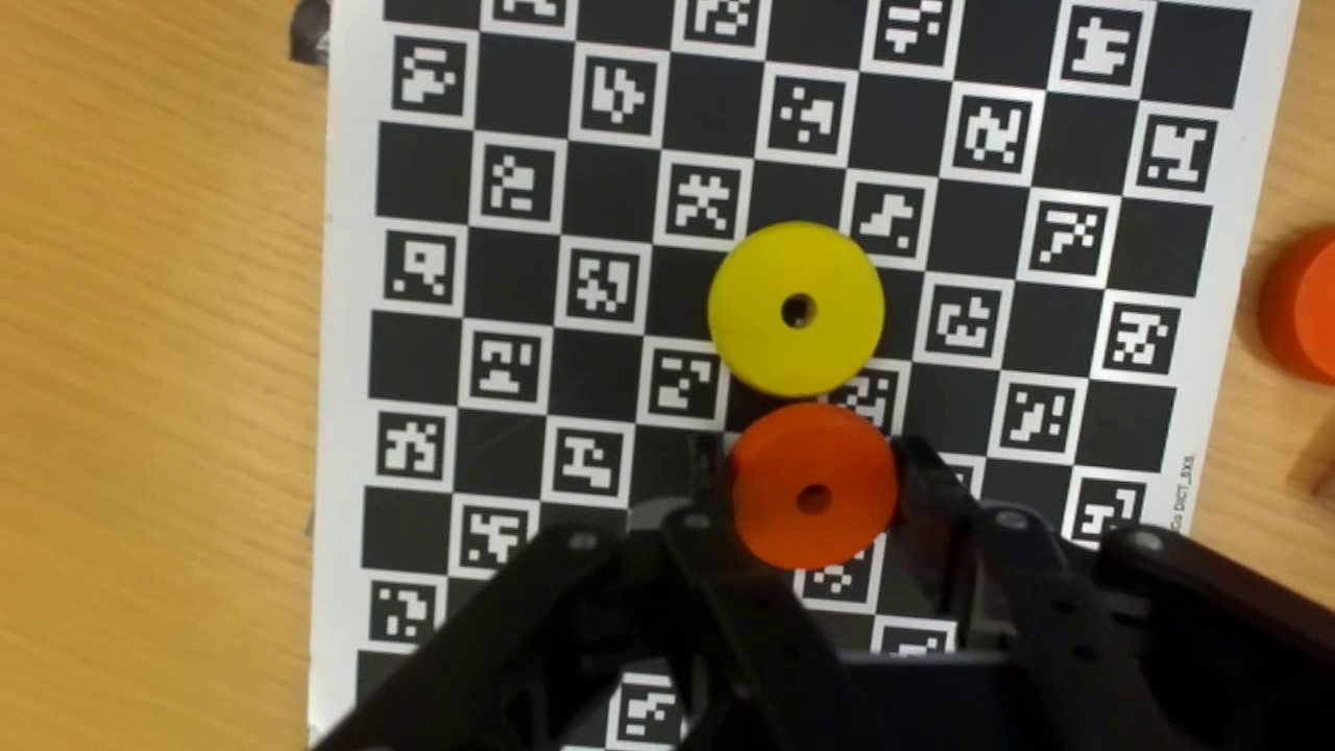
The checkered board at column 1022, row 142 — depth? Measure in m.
About 0.163 m
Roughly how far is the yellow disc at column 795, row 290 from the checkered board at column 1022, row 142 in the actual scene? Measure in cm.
About 5.9 cm
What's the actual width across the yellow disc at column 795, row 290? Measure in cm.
About 3.6 cm
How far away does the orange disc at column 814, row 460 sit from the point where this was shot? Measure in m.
About 0.154 m
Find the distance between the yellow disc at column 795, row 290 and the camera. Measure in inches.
About 6.2 in
